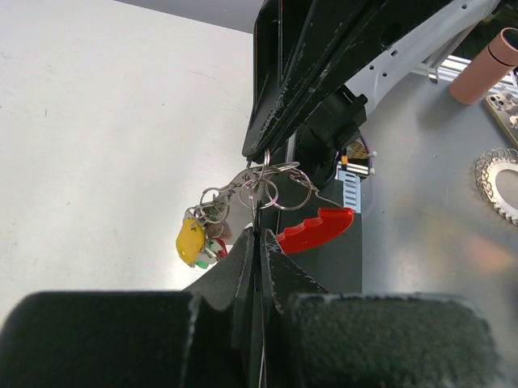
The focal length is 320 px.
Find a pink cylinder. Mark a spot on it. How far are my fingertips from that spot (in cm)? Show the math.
Where the fingertips would meet: at (257, 235), depth ≈ 14.9 cm
Pink cylinder: at (497, 60), depth ≈ 56.0 cm
Ahead = object depth - fingertip depth = 56.0 - 14.9 = 41.1 cm
Right of the fingertips ≈ 42.3 cm
Down from the fingertips ≈ -26.4 cm
Total distance = √(ahead² + right² + down²) = √(41.1² + 42.3² + (-26.4)²) = 64.6 cm
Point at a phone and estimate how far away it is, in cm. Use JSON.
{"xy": [503, 104], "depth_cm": 65.3}
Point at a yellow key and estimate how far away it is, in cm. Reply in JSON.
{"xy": [189, 240], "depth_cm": 20.6}
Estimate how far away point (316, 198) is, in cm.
49.1
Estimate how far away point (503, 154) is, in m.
0.605
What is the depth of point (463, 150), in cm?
59.6
